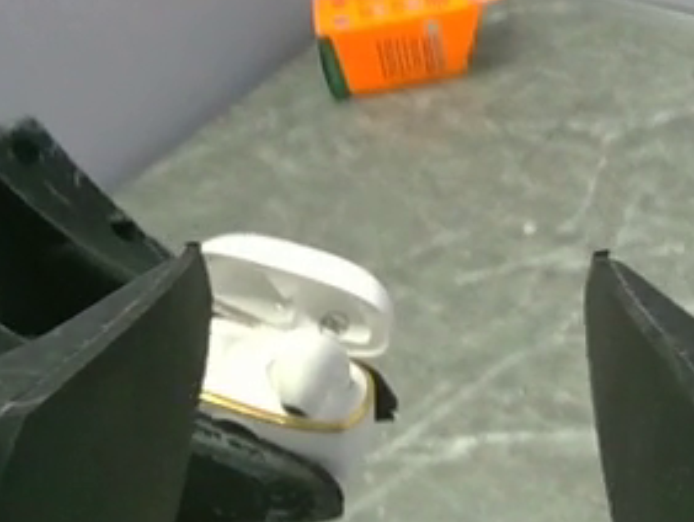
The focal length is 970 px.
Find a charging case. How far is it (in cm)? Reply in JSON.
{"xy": [301, 316], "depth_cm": 22.8}
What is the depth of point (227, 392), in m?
0.212
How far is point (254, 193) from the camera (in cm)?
77.3
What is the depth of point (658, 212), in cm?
67.8
